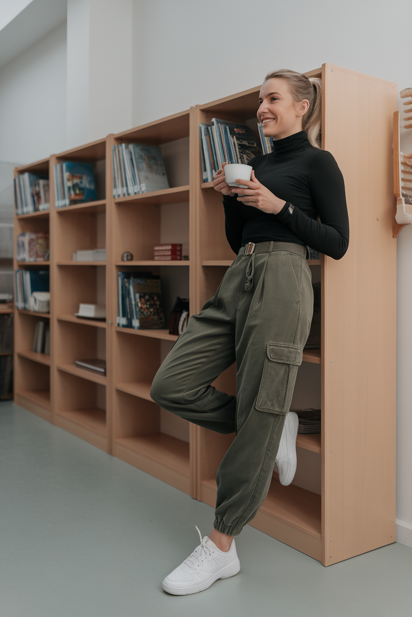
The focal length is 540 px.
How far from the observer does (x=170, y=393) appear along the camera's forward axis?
73.6 inches

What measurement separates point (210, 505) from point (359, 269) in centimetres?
124

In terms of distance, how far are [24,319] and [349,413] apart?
10.6ft

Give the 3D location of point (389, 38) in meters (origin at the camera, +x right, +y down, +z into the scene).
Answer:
(0.69, -1.02, 2.04)

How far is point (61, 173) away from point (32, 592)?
2.75 metres

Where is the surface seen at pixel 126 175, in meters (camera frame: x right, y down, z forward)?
(-0.44, -0.74, 3.00)

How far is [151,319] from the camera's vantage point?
3.01 metres

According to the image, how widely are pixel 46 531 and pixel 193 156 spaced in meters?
1.72

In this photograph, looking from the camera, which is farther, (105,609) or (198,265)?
(198,265)

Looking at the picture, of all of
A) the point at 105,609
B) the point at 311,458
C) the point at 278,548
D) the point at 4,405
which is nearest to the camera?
the point at 105,609

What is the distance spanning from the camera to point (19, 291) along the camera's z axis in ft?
14.2

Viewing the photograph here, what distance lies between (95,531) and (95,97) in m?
2.91

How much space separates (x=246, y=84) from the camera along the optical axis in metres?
2.73

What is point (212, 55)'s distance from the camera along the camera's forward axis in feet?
9.74

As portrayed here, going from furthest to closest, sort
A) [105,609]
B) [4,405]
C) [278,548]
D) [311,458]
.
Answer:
1. [4,405]
2. [311,458]
3. [278,548]
4. [105,609]

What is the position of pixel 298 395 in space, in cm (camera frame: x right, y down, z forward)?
(42, 39, 245)

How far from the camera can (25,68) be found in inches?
206

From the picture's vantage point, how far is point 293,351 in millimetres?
1714

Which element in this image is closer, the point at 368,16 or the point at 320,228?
the point at 320,228

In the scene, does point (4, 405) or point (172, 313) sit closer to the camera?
point (172, 313)

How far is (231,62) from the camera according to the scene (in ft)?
9.29

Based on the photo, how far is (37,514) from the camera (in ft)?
7.60

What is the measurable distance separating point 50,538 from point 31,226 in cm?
298
